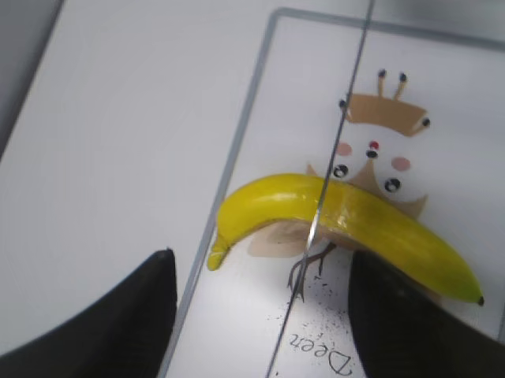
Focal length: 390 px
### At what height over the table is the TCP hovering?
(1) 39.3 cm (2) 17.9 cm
2

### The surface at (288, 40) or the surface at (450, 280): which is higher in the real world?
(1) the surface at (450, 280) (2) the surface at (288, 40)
1

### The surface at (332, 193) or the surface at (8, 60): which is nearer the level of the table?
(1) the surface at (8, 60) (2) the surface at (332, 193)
1

